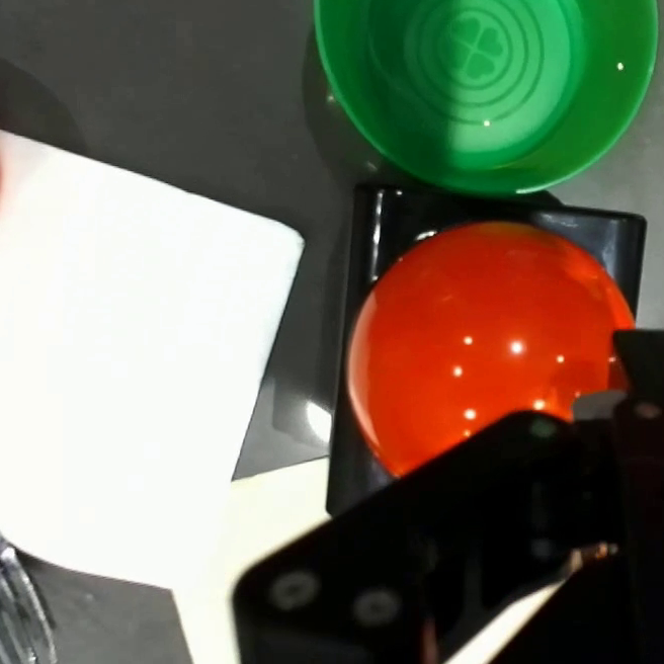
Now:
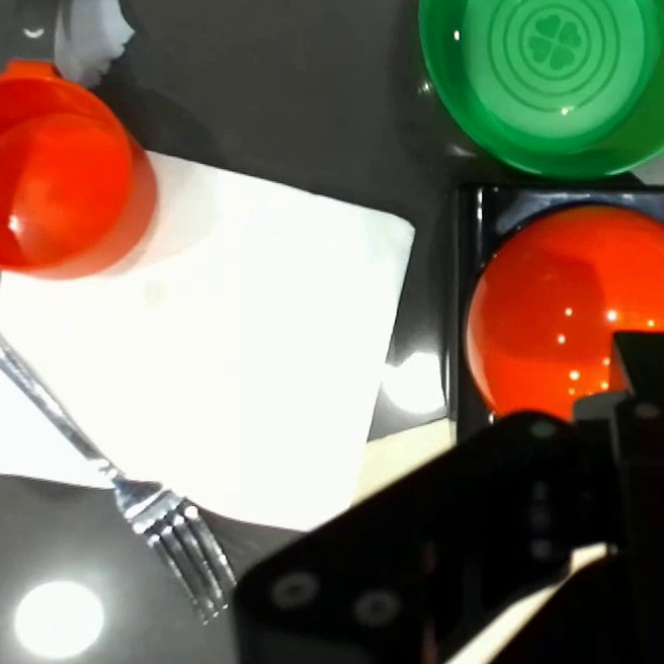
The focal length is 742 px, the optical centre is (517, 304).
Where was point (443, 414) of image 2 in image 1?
[323, 452]
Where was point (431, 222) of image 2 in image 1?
[324, 234]
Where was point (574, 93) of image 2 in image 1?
[492, 105]
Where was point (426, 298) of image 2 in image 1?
[310, 321]
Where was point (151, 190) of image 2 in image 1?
out of view
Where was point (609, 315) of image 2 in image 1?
[514, 347]
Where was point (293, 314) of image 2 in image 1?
[153, 328]
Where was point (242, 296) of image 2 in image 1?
[93, 303]
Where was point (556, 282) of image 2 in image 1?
[457, 305]
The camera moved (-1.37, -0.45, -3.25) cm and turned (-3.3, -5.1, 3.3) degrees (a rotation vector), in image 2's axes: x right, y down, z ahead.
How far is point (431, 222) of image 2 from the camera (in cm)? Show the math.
Match in image 1: (324, 234)
Lens distortion: small
Corrected for the turn = (324, 234) rotated by (3.3, 5.1, -3.3) degrees = (387, 202)
Parallax in x = 387 − 431 = -44 px
Pixels from centre = 387 − 517 = -130 px
Depth = (focal length × move right − pixels from centre × move ahead) / parallax = (742 × (-1.37) − (-130) × (-3.25)) / (-44) = (-1016.54 − 422.5) / (-44) = -1439.04 / (-44) = 32.7 cm
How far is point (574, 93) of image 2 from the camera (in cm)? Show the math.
Match in image 1: (492, 105)
Lens distortion: small
Corrected for the turn = (492, 105) rotated by (3.3, 5.1, -3.3) degrees = (545, 58)
Parallax in y = 58 − 93 = -35 px
Pixels from centre = 58 − 304 = -246 px
Depth = (focal length × move down − pixels from centre × move ahead) / parallax = (742 × (-0.45) − (-246) × (-3.25)) / (-35) = (-333.9 − 799.5) / (-35) = -1133.4 / (-35) = 32.4 cm
